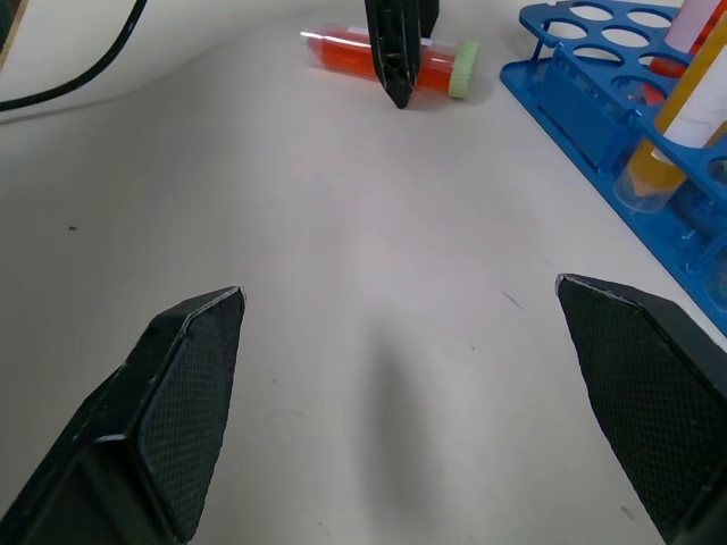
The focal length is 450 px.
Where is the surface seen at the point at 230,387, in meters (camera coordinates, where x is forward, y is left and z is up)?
(0.090, 0.026, -0.023)

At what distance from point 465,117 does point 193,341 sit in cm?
26.0

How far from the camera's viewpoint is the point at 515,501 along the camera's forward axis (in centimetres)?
14.5

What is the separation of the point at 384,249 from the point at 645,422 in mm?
152

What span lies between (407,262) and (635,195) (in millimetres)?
132

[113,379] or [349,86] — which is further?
[349,86]

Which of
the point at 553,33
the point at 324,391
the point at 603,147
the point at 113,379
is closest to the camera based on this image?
the point at 113,379

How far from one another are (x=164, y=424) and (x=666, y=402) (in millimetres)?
73

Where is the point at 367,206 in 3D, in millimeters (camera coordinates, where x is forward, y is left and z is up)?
(232, -6, 34)

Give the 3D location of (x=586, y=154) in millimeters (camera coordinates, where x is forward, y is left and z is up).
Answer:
(258, -134, 68)

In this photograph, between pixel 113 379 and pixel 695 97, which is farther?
pixel 695 97

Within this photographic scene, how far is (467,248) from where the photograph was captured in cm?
21.8

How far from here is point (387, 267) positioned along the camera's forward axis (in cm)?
20.7

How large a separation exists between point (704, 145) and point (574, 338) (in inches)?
6.96

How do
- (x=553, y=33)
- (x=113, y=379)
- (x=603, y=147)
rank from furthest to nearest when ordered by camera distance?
(x=553, y=33) → (x=603, y=147) → (x=113, y=379)

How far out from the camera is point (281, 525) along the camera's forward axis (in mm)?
137

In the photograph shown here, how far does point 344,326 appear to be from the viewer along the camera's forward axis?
186 mm

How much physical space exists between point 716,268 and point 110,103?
0.345 m

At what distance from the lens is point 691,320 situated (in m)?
0.070

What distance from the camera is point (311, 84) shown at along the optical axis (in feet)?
0.993

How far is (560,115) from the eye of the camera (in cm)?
27.1

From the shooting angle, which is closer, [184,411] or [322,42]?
[184,411]

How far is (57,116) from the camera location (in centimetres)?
26.3
